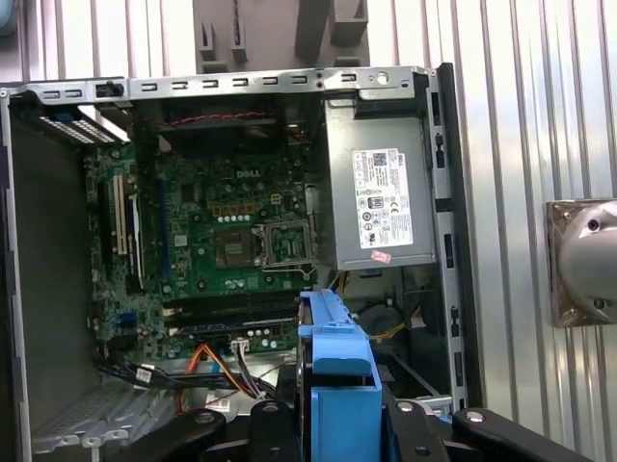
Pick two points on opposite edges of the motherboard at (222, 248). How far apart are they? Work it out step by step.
Real size: about 24.4 cm
Edges: (92, 253), (312, 245)
Size in the image = sqrt((312 - 92)^2 + (253 - 245)^2) = 220 px
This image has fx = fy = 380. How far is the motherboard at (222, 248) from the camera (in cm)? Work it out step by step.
Depth = focal length * real size / size in the image = 380 * 24.4 / 220 = 42.1 cm
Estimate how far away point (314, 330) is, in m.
0.139
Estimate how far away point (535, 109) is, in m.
0.486
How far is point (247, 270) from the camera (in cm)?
43.3
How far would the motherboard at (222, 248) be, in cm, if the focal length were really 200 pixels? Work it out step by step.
Depth = focal length * real size / size in the image = 200 * 24.4 / 220 = 22.2 cm
